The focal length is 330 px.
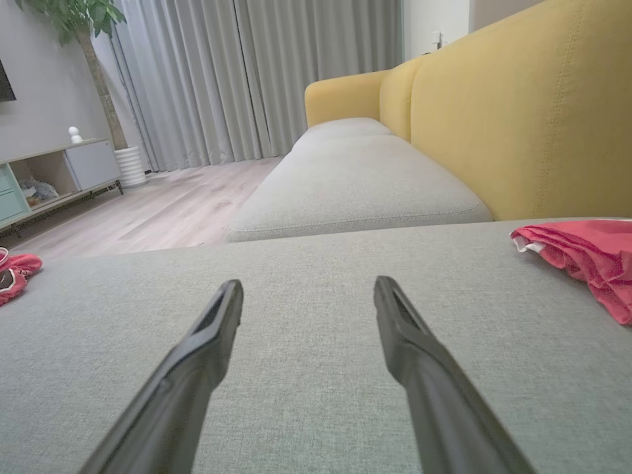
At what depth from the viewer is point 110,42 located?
3452mm

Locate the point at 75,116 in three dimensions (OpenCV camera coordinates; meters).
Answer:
(-2.165, -1.084, 2.891)

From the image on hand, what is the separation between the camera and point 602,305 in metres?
0.259

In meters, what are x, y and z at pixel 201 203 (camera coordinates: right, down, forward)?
(-0.802, -0.231, 2.281)

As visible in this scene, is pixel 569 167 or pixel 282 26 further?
pixel 282 26

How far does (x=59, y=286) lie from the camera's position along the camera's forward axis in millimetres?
426

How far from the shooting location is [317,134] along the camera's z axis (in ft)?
6.364

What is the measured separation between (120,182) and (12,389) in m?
3.398

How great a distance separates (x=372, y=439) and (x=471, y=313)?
0.455ft

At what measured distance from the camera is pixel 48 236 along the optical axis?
6.755 ft

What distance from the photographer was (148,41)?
3465 millimetres

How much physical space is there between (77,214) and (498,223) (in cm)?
298.1

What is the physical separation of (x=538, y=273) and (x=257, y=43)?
380.5 cm

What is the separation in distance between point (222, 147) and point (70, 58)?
5.161ft

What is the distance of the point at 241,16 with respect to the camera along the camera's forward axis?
11.019 ft

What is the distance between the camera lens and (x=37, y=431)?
21.0 cm

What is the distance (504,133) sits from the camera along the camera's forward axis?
64.4 cm

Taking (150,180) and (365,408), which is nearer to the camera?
(365,408)

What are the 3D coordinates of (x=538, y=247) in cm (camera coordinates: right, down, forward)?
(21.0, 1.0, 31.3)

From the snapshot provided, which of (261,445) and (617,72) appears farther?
(617,72)

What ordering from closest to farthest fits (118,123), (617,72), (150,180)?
(617,72)
(118,123)
(150,180)

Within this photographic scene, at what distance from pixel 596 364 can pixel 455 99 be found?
2.833 feet

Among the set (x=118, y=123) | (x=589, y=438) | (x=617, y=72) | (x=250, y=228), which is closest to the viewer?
(x=589, y=438)
